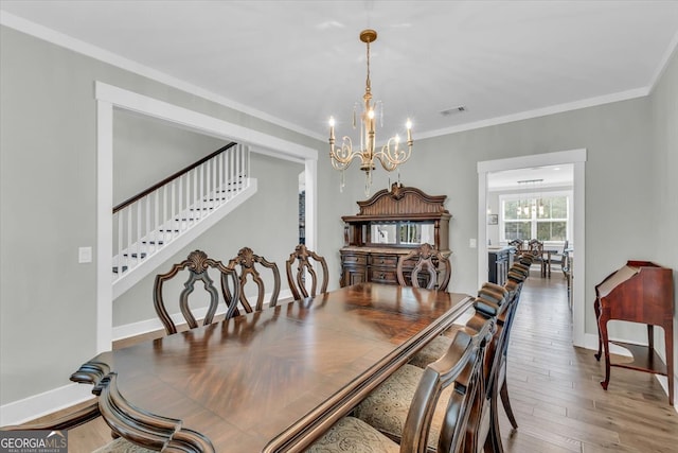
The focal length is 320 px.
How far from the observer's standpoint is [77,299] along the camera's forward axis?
2.49 metres

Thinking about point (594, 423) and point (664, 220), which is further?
point (664, 220)

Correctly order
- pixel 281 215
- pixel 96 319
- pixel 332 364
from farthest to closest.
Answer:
pixel 281 215, pixel 96 319, pixel 332 364

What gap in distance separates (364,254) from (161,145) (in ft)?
11.0

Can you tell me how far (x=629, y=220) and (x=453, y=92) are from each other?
2.22 m

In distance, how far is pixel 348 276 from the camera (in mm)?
5043

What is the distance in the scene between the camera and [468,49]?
99.9 inches

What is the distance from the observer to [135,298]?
4156 millimetres

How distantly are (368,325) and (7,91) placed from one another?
9.38ft

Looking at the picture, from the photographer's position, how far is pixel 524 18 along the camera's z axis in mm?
2174

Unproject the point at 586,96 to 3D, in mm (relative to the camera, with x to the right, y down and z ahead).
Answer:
(2621, -1381, 3434)

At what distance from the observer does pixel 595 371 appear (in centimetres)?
295

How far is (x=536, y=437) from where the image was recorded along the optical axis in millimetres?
2043

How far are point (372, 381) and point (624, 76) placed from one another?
3.68m

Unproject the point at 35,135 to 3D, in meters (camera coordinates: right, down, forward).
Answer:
(-2.17, -0.65, 2.32)

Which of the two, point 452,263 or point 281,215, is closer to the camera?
point 452,263

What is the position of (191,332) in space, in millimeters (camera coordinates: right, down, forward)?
(-790, 566, 1732)

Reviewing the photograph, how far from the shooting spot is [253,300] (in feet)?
18.2

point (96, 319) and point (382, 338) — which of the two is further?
point (96, 319)

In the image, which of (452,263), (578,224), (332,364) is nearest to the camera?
(332,364)

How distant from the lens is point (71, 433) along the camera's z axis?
2.09 metres

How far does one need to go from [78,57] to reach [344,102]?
7.67 ft

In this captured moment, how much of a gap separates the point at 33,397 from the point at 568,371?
4.29 meters
